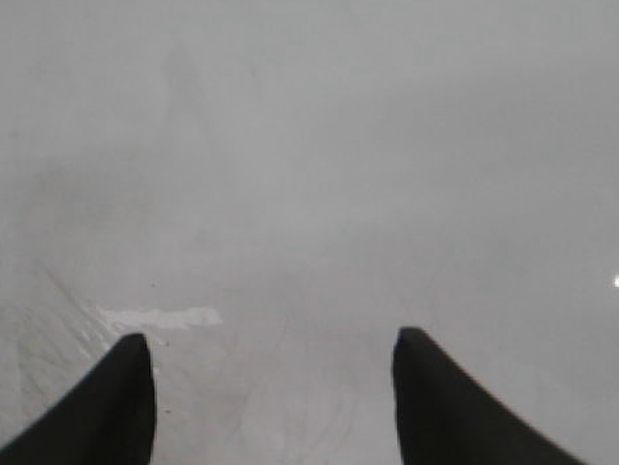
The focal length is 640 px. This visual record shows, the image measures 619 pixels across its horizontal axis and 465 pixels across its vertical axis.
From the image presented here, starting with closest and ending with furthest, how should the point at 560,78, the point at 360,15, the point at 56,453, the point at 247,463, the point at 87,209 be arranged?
the point at 56,453 → the point at 560,78 → the point at 360,15 → the point at 247,463 → the point at 87,209

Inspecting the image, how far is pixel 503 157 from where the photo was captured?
0.776 feet

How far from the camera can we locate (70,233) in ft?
1.008

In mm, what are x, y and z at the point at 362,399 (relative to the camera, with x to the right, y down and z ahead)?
(20, 65, 258)

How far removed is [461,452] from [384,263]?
0.173 metres

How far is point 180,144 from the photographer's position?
28.4 cm

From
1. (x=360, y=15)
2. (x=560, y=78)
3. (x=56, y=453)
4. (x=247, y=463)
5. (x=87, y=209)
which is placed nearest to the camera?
(x=56, y=453)

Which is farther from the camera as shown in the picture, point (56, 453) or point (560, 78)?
point (560, 78)

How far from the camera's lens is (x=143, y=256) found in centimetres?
29.3

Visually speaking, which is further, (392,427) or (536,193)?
(392,427)

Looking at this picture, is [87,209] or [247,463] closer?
[247,463]

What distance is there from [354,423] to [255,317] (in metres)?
0.058

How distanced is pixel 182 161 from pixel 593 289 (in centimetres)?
17.0

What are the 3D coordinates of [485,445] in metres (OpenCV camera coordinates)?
(0.021, 0.025, 0.079)

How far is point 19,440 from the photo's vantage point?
0.078 m

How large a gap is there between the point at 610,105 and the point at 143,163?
190 millimetres

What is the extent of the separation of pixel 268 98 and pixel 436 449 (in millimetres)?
198

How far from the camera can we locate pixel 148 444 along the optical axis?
0.360 ft

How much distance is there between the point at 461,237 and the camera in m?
0.243

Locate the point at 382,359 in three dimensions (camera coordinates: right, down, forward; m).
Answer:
(0.028, 0.049, 0.255)

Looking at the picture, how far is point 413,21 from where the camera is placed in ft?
0.806

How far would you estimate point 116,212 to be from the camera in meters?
0.297

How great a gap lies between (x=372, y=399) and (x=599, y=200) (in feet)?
0.361
